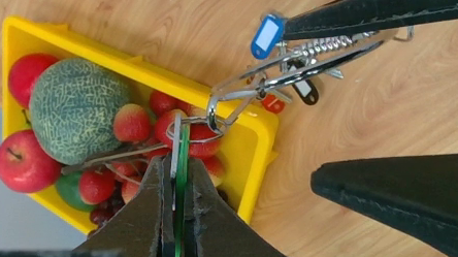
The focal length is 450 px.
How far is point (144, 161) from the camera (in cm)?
46.3
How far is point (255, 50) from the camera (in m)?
0.438
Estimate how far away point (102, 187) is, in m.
0.463
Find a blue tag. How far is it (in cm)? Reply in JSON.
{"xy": [261, 42], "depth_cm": 42.9}
